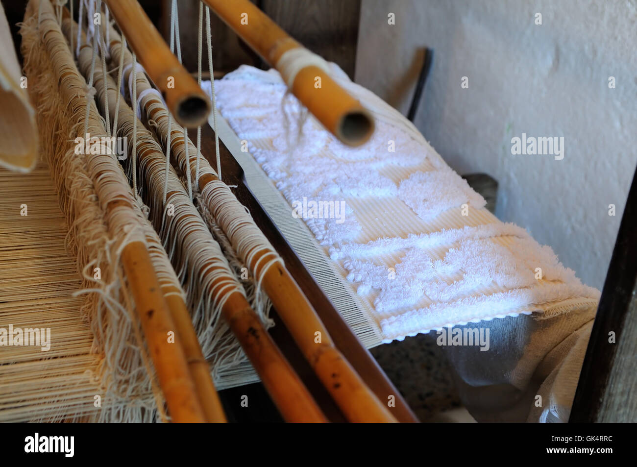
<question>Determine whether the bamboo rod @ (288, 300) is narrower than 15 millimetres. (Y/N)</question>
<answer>N</answer>
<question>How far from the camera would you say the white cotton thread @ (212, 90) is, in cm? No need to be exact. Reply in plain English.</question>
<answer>From the viewpoint of this photo, the white cotton thread @ (212, 90) is 112 centimetres away.</answer>
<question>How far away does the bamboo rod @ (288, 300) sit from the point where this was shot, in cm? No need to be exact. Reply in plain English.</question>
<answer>In this image, the depth of the bamboo rod @ (288, 300) is roughly 100 centimetres.</answer>
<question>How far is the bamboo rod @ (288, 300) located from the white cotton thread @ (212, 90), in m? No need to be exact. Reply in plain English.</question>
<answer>A string stretched from the bamboo rod @ (288, 300) to the white cotton thread @ (212, 90) would measure 0.29 metres.</answer>
